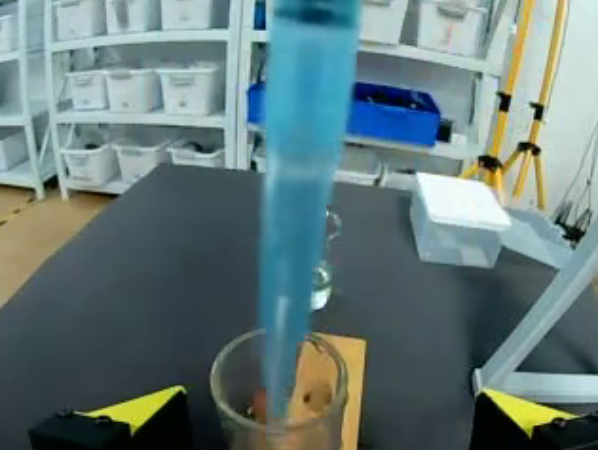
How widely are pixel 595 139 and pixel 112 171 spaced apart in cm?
289.6

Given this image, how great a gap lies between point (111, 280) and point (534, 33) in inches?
90.41

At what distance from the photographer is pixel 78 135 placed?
2.392 m

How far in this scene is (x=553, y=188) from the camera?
2151mm

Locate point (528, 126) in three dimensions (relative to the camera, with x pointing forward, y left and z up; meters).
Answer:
(1.994, -1.306, 0.596)

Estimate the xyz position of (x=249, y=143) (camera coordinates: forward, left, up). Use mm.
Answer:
(1944, 246, 403)

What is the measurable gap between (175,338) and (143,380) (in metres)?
0.053

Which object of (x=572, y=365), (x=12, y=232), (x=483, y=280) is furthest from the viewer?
(x=12, y=232)

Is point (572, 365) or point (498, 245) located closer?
point (572, 365)

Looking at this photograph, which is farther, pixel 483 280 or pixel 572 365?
pixel 483 280

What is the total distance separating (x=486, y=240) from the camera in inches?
17.14

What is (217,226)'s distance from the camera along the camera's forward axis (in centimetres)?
51.1

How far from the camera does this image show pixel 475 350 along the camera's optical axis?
0.331 meters

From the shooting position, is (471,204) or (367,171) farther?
(367,171)

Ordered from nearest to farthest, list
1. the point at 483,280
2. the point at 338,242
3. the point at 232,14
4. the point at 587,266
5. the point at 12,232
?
the point at 587,266 → the point at 483,280 → the point at 338,242 → the point at 232,14 → the point at 12,232

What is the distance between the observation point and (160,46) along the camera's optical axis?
2170mm

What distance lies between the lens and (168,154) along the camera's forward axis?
208.9 centimetres

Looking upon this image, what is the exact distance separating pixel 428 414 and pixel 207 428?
16.6cm

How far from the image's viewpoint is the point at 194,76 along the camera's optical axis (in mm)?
1739

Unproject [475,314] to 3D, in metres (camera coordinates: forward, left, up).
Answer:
(0.377, -0.181, -0.090)

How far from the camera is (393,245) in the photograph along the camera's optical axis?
0.489 meters

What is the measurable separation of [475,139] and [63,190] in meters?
2.439

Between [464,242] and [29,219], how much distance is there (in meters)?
2.400
